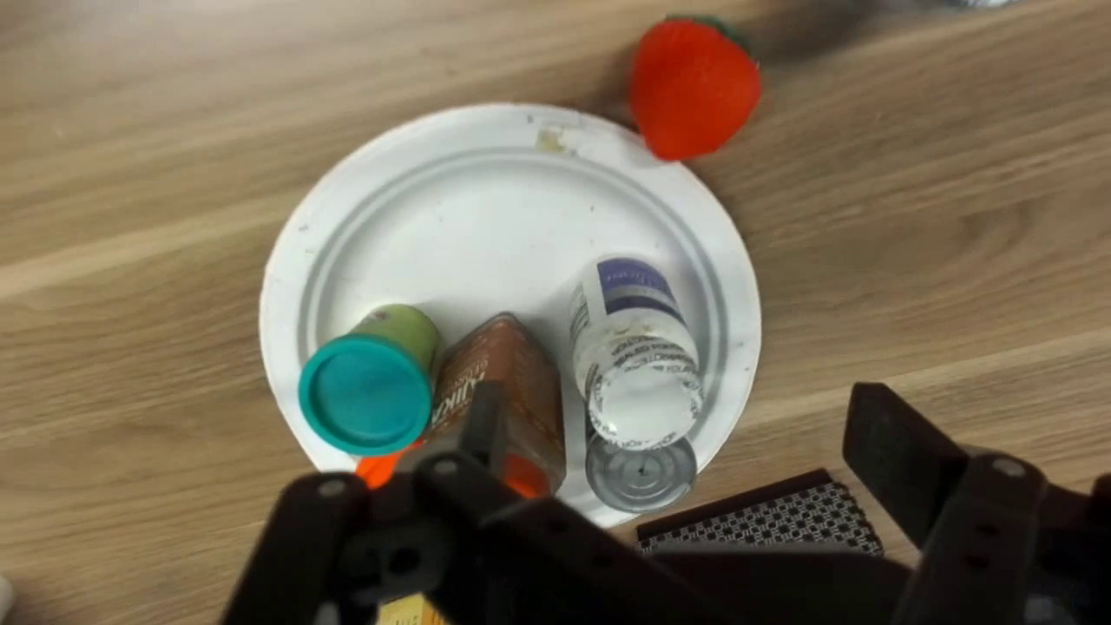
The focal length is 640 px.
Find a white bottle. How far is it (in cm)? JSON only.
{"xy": [634, 352], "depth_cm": 21.4}
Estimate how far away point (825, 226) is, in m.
0.28
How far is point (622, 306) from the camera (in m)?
0.24
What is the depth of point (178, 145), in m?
0.25
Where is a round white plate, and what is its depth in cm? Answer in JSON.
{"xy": [456, 222], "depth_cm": 27.1}
